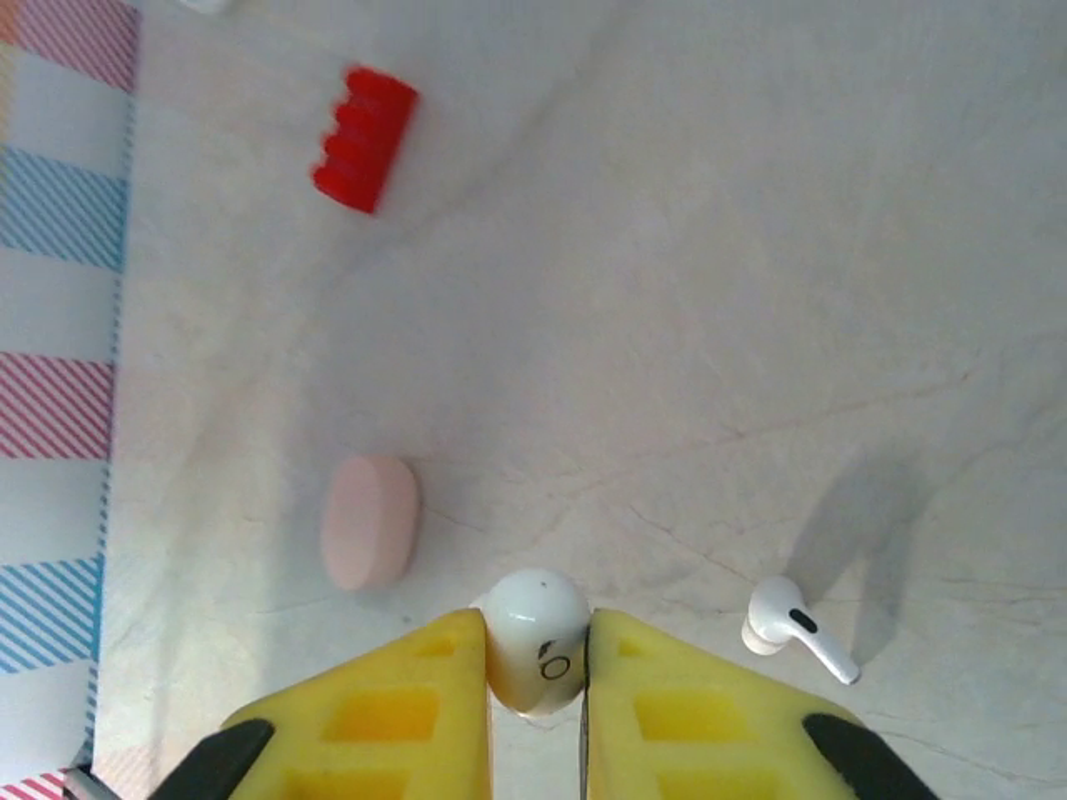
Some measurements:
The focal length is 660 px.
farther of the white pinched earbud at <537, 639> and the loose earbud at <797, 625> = loose earbud
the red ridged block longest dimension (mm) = 63
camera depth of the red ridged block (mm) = 309
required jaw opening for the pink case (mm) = 43
